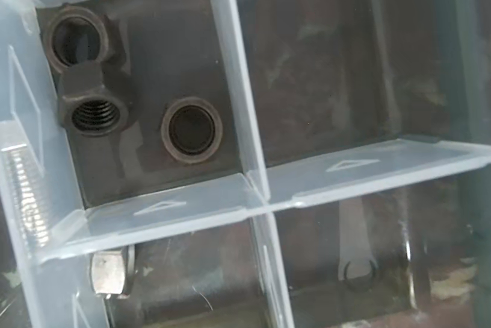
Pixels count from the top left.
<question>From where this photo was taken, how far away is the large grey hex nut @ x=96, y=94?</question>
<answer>132 mm.</answer>
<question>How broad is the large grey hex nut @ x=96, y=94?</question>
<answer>26 mm.</answer>
